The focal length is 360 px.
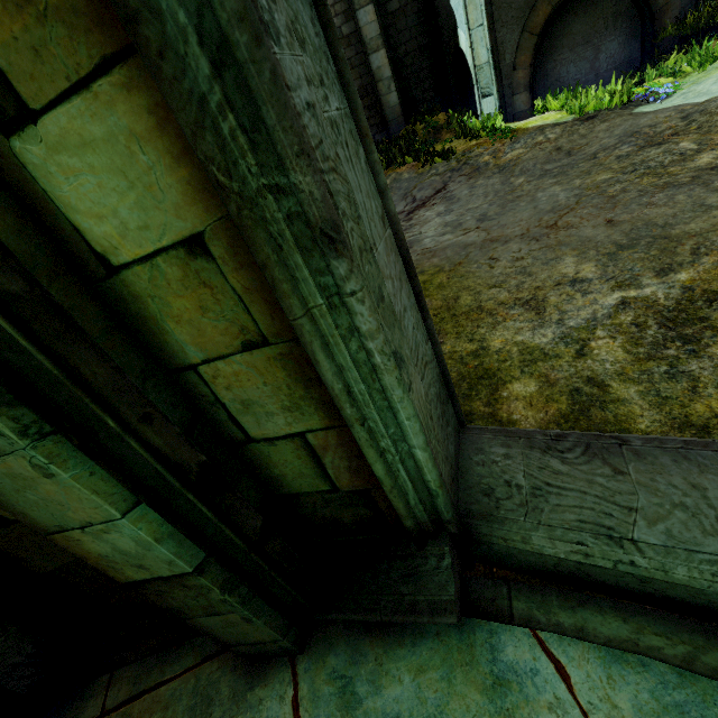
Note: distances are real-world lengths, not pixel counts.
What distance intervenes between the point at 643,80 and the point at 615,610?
1073 cm

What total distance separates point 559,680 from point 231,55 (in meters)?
2.27

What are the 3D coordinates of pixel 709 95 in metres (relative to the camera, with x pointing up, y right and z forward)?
(4.12, 5.49, 5.62)

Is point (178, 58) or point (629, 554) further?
point (629, 554)

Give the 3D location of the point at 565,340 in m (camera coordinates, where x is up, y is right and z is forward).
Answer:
(0.15, 1.70, 2.95)

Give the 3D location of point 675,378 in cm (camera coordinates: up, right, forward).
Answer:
(-13, 205, 232)

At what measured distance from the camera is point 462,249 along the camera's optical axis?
4.77 m

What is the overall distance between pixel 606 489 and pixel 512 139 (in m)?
8.10

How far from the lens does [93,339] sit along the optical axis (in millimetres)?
1054

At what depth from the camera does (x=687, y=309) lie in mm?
2707

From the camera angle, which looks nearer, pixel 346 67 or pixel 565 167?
pixel 346 67

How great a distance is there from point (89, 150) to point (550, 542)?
2.11 m

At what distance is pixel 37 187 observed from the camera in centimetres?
95

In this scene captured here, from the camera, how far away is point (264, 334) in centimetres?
115

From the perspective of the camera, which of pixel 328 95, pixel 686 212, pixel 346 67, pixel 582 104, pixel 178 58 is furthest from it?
pixel 582 104

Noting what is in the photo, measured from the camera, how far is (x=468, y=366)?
10.3 feet

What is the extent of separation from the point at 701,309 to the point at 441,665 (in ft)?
9.75

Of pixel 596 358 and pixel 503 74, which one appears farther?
pixel 503 74

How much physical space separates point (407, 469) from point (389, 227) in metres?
0.98

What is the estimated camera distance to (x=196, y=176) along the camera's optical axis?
882 mm

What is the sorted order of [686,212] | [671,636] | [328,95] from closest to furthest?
1. [328,95]
2. [671,636]
3. [686,212]

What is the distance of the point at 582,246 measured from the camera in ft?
12.5

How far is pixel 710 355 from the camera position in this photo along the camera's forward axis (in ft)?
7.73
